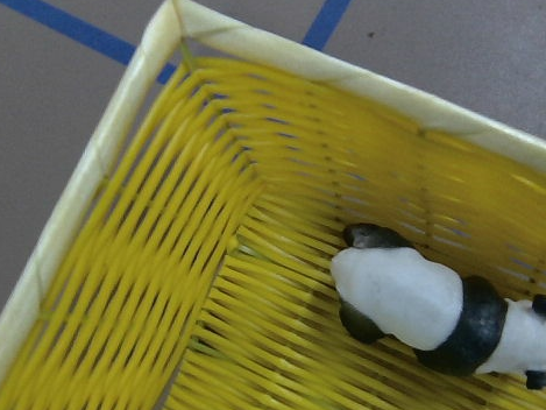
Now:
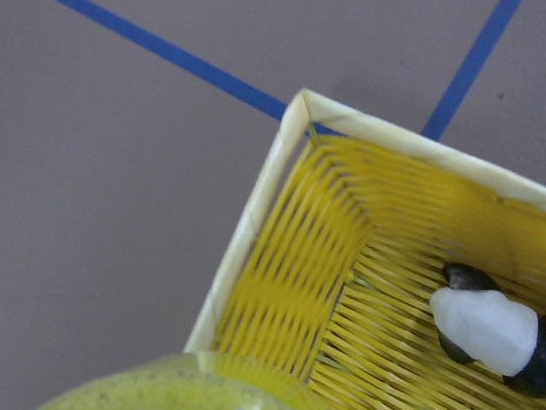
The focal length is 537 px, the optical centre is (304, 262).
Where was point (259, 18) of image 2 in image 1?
out of view
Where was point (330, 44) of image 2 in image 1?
out of view
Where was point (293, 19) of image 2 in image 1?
out of view
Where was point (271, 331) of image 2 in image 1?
[128, 308]
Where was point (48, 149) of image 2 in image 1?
out of view
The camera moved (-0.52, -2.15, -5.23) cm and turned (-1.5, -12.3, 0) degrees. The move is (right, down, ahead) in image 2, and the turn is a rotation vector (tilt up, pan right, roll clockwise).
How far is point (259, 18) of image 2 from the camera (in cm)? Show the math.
In image 1: out of view, so can't triangulate
Depth by eye: about 31.3 cm
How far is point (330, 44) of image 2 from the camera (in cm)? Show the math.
In image 1: out of view, so can't triangulate
Depth by eye: about 29.9 cm
